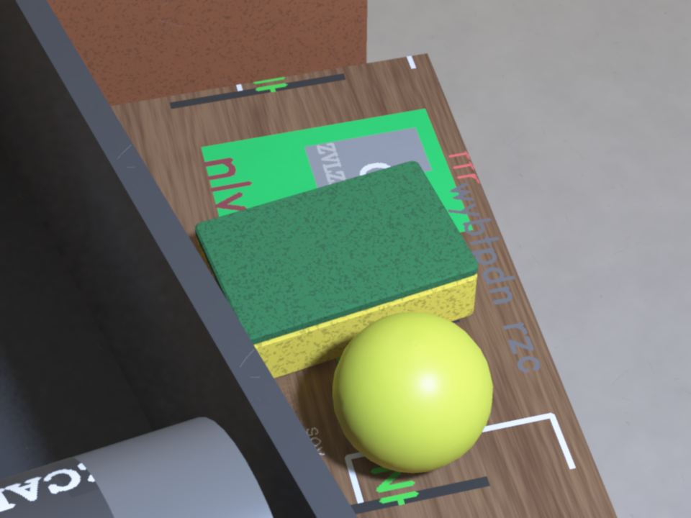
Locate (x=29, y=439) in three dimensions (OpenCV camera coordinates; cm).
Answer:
(-13.6, 7.8, 69.2)

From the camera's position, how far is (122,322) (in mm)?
666

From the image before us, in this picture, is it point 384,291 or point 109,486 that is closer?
point 109,486

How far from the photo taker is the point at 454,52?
2079 millimetres

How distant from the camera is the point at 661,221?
189.1cm

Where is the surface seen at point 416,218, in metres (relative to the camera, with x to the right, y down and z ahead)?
(0.032, -0.018, 0.731)

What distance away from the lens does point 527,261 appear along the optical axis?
185.1 centimetres

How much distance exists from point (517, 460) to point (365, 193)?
14.3cm

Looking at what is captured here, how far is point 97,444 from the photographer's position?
691mm

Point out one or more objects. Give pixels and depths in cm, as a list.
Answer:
- sponge (338, 263): 71.4 cm

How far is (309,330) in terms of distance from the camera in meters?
0.699

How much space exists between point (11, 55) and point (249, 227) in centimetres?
13.0

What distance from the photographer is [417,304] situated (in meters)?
0.716

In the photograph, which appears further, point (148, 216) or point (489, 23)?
point (489, 23)

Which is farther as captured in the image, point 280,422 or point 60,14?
point 60,14

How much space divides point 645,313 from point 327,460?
1.165 metres

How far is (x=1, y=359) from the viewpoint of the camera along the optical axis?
720mm

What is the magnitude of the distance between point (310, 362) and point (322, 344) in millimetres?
12
